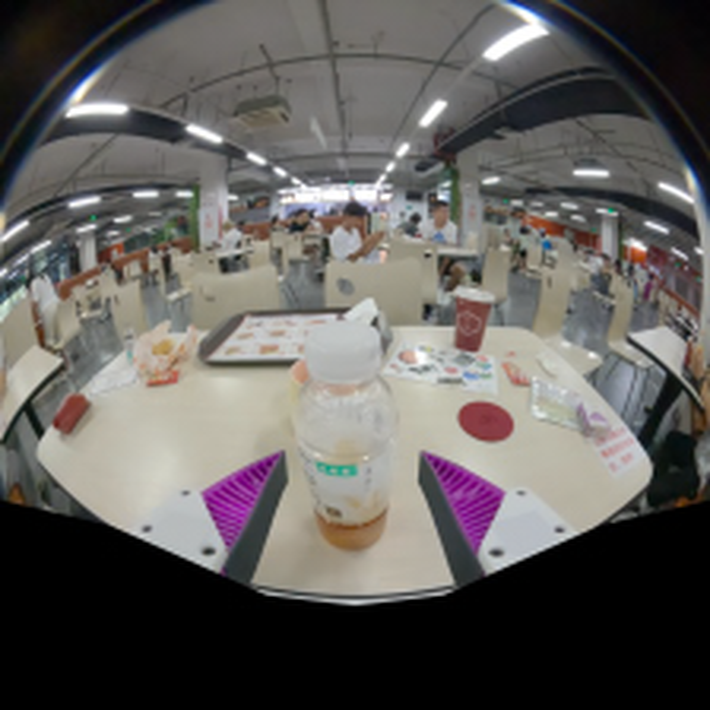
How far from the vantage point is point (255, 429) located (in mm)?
367

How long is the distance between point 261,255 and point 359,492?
370.3 cm

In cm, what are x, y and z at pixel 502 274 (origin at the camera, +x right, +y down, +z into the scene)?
(115.5, -62.9, 189.9)

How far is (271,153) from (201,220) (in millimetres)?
2502

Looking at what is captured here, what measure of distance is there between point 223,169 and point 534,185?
856.5 cm

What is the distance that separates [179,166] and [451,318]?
24.051 feet

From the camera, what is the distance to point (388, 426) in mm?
152

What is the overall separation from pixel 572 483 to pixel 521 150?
7035 millimetres

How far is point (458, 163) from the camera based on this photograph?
5.22 m

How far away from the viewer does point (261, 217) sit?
275.93 inches

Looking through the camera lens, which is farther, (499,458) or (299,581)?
(499,458)

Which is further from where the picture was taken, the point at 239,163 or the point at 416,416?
the point at 239,163

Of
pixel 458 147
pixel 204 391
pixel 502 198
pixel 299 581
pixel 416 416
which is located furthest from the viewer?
pixel 502 198

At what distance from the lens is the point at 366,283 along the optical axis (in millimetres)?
919

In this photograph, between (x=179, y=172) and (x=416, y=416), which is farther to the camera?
(x=179, y=172)

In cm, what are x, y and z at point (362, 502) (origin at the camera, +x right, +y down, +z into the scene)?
(0.5, 10.0, 16.8)

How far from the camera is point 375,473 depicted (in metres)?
0.16

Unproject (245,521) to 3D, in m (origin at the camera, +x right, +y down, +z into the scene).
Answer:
(-0.040, 0.062, 0.082)

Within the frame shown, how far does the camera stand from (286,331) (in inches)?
25.95

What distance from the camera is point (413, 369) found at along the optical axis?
0.51 m

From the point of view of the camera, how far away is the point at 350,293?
0.92m

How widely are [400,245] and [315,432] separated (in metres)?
1.91

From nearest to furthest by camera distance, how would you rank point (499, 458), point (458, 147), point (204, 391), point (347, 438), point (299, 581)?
point (347, 438)
point (299, 581)
point (499, 458)
point (204, 391)
point (458, 147)
